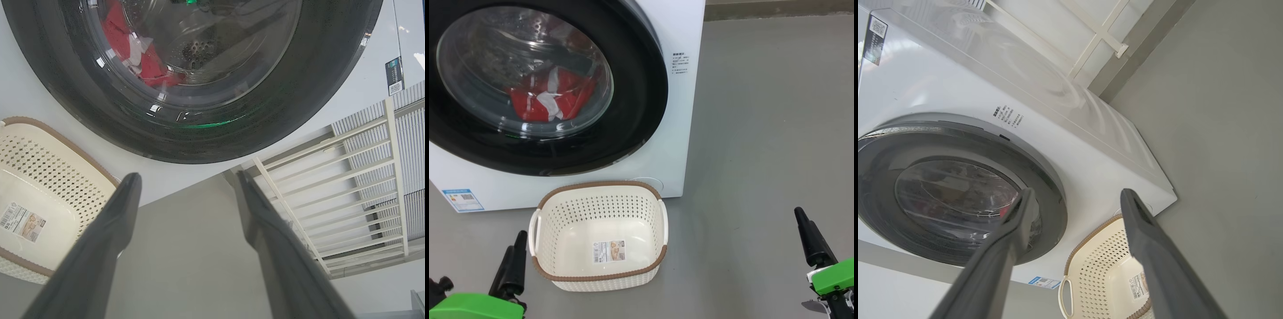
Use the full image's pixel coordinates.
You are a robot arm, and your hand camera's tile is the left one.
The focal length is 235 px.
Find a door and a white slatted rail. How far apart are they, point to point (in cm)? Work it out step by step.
Door: at (72, 93), depth ≈ 37.5 cm
White slatted rail: at (347, 176), depth ≈ 160.3 cm
Offset across the image ≈ 130.8 cm
Depth offset = 160.3 − 37.5 = 122.8 cm
Total distance = √(offset across the image² + depth offset²) = √(130.8² + 122.8²) = 179.4 cm
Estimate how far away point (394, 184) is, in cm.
162.4
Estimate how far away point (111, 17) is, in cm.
38.7
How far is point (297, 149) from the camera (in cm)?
157.8
